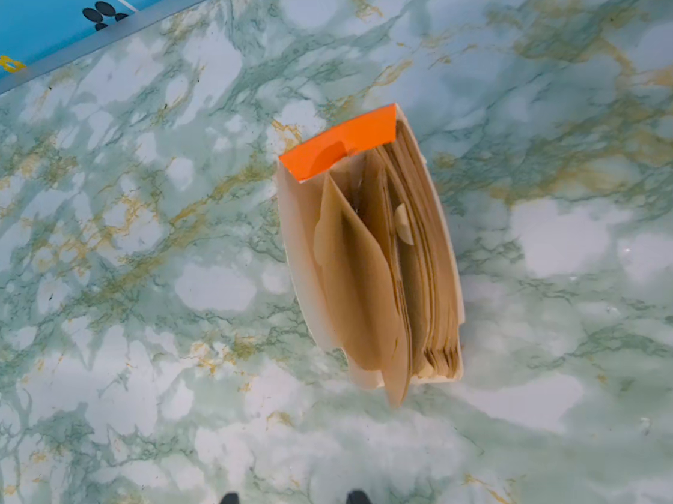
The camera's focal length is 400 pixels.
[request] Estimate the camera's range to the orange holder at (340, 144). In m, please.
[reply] 0.174m
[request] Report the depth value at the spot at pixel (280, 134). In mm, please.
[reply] 319mm
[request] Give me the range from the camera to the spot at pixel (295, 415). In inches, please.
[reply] 11.1in
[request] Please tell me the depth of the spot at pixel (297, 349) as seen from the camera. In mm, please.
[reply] 289mm
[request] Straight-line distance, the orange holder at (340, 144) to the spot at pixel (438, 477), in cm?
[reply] 19.2cm
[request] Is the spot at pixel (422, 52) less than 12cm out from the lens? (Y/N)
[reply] N
